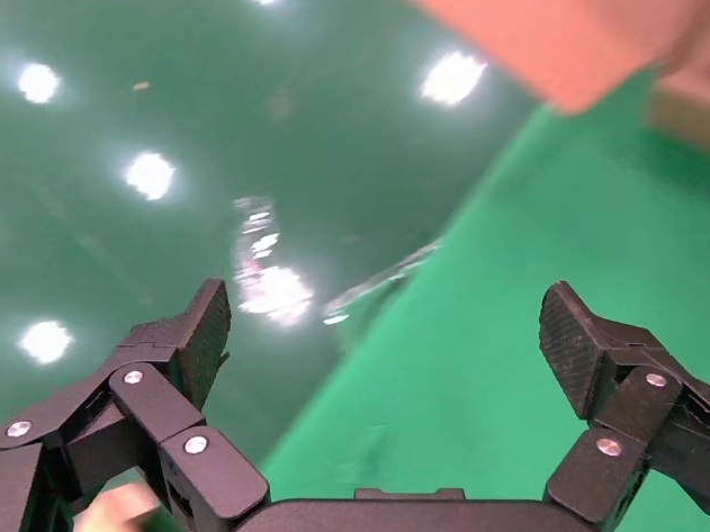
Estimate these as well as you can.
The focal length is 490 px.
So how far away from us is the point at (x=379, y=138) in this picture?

Maybe 32.3 cm.

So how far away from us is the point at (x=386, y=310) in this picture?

Maybe 30.3 cm.

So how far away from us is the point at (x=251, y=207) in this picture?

Maybe 35.7 cm.

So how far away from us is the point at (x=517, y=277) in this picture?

Maybe 27.2 cm.

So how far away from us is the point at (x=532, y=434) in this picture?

Maybe 25.6 cm.

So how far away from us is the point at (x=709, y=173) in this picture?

Maybe 24.1 cm.

